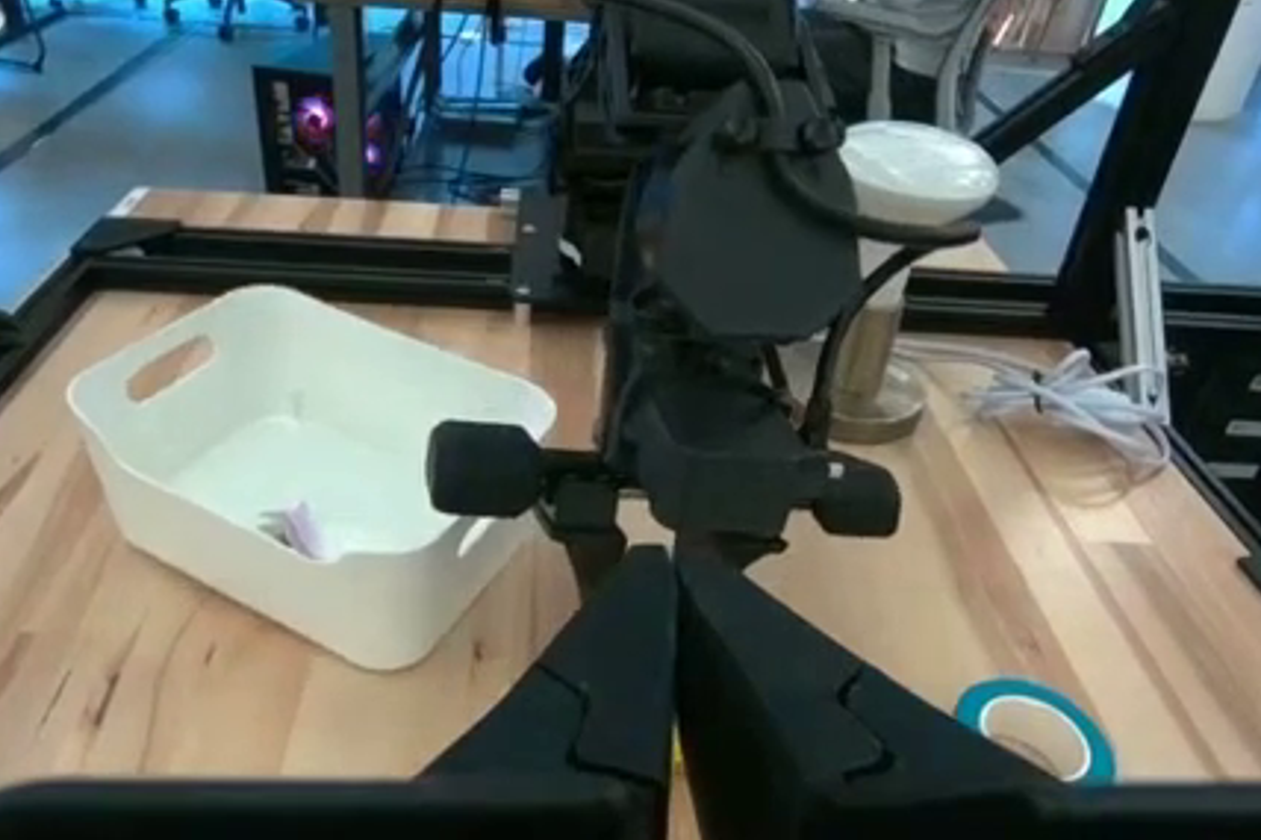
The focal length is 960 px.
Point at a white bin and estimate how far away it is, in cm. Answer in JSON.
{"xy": [307, 408], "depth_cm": 54.4}
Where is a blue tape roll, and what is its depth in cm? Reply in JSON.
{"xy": [997, 691], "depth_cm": 40.3}
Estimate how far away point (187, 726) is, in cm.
38.8
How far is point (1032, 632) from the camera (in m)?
0.466
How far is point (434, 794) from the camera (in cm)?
3.6
